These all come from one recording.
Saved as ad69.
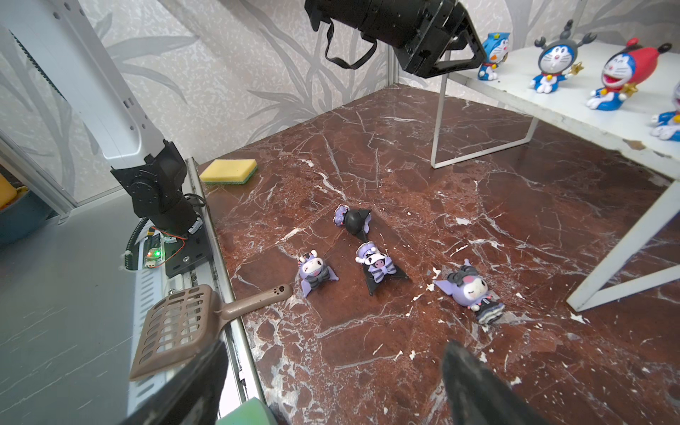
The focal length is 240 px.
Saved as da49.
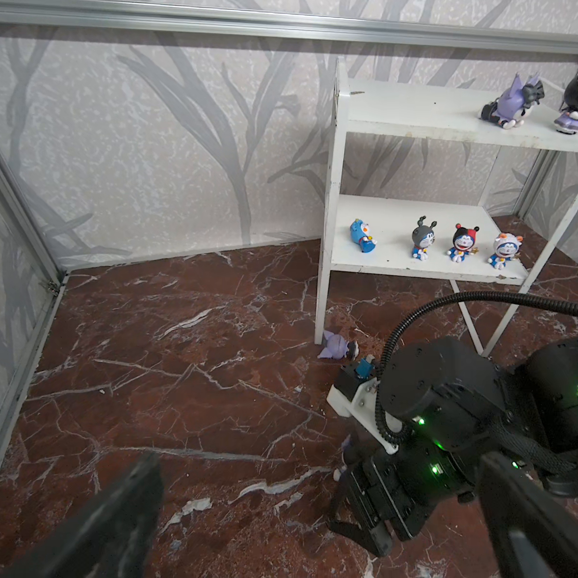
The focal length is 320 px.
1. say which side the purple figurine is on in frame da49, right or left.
right
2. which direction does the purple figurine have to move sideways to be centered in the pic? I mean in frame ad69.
left
